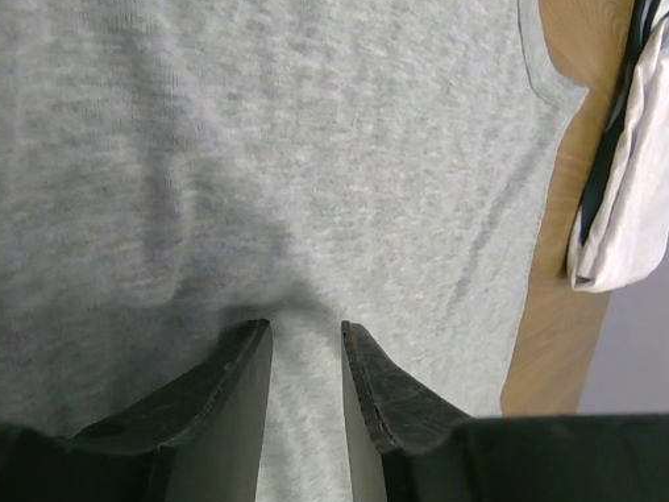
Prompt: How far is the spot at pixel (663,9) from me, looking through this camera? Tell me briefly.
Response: The spot at pixel (663,9) sits 40.3 centimetres from the camera.

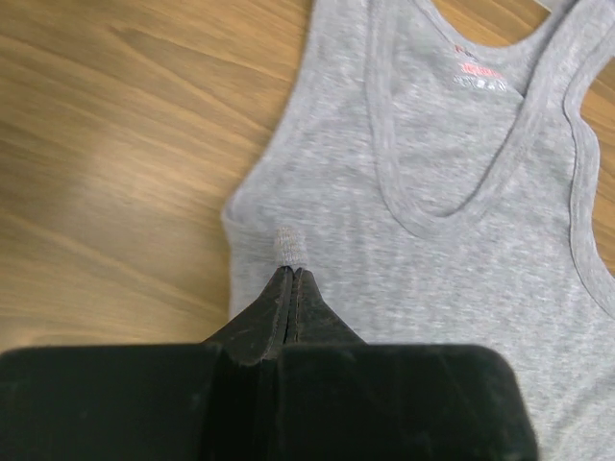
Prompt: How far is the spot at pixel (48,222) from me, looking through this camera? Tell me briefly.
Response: The spot at pixel (48,222) sits 19.1 centimetres from the camera.

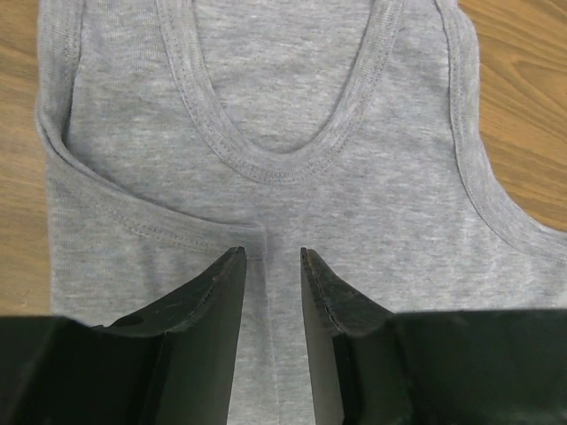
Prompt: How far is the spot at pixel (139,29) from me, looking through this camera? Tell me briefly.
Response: The spot at pixel (139,29) sits 14.9 centimetres from the camera.

